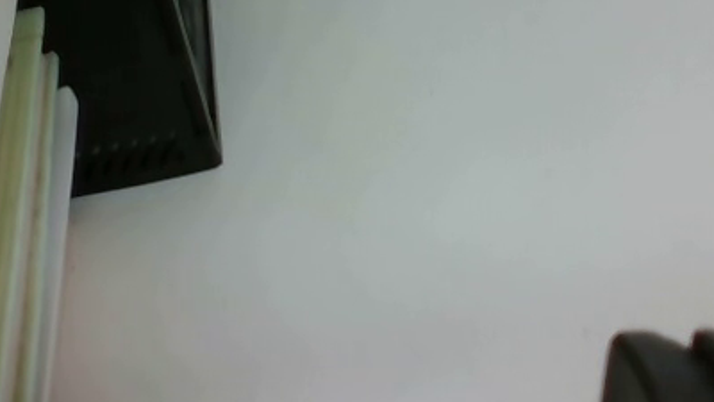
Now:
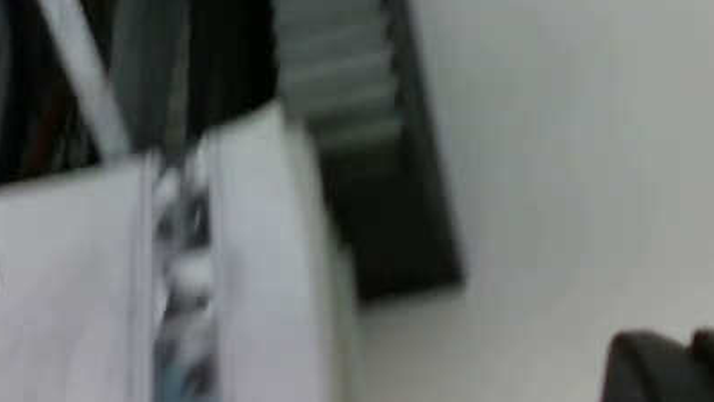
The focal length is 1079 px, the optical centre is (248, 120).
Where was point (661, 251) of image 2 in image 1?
[434, 127]
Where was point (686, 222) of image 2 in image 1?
[463, 101]
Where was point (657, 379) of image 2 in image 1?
on the gripper
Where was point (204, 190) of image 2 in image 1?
out of view
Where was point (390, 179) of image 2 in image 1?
out of view
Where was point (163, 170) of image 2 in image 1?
out of view
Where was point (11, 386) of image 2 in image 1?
out of view
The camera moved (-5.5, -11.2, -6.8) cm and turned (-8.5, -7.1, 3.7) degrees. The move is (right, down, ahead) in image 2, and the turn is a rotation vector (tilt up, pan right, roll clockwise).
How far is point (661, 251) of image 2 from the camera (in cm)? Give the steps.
Same point in image 1: (434, 127)
Lens distortion: small
With the camera's turn undone = (434, 127) rotated by (8.5, 7.1, -3.7) degrees = (573, -53)
Shift in y = -53 - 251 = -304 px
Pixels from centre = -53 - 120 = -173 px
Depth = (focal length * move down - pixels from centre * move ahead) / shift = (1079 * (-11.2) - (-173) * (-6.8)) / (-304) = (-12084.8 - 1176.4) / (-304) = -13261.2 / (-304) = 43.6 cm
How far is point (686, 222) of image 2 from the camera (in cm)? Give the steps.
Same point in image 1: (463, 101)
Lens distortion: small
With the camera's turn undone = (463, 101) rotated by (8.5, 7.1, -3.7) degrees = (604, -83)
Shift in y = -83 - 222 = -305 px
Pixels from centre = -83 - 120 = -203 px
Depth = (focal length * move down - pixels from centre * move ahead) / shift = (1079 * (-11.2) - (-203) * (-6.8)) / (-305) = (-12084.8 - 1380.4) / (-305) = -13465.2 / (-305) = 44.1 cm
